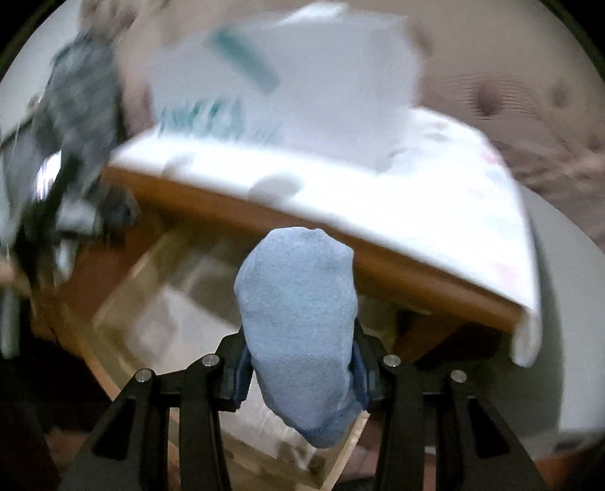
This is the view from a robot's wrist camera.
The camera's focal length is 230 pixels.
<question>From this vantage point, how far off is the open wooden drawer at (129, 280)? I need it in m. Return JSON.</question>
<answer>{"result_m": 0.285}</answer>
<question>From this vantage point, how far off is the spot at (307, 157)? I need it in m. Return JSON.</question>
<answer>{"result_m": 0.154}</answer>
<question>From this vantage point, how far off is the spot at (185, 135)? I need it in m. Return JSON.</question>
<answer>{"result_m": 0.195}</answer>
